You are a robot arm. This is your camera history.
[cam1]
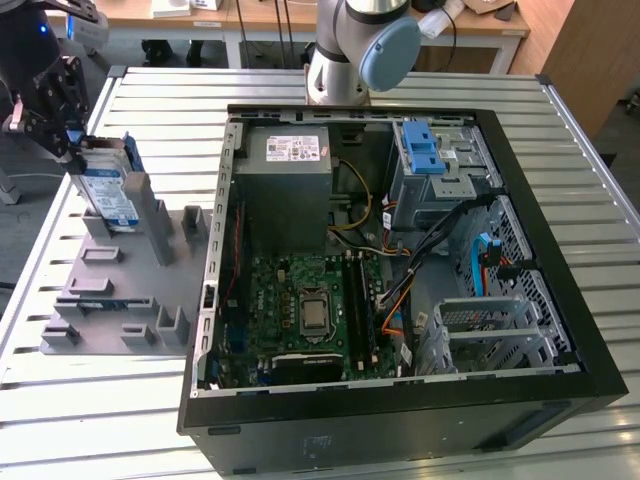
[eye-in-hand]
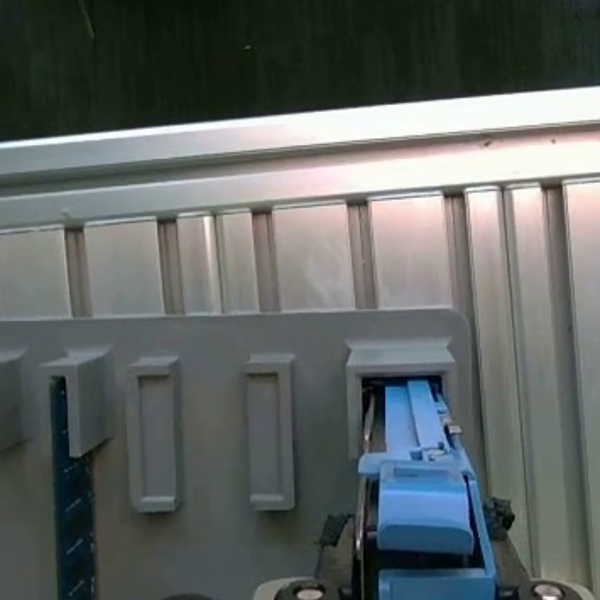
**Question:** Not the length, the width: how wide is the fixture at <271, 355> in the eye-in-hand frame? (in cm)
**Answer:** 1.8cm

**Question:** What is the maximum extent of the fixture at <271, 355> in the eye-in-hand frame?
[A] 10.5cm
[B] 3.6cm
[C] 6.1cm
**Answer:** C

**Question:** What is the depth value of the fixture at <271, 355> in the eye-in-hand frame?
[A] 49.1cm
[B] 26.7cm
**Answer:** B

